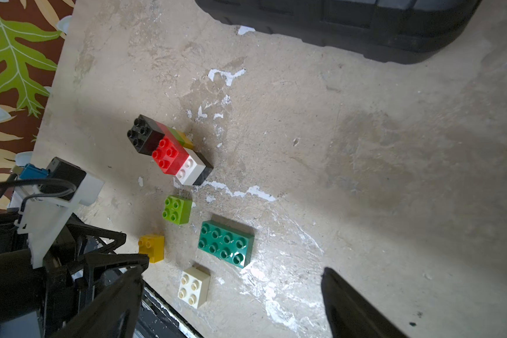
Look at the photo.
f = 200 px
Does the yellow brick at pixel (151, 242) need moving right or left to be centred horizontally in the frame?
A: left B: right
B
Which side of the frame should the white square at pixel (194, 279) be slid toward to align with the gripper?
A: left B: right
B
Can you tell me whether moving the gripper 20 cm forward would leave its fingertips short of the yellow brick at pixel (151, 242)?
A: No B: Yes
A
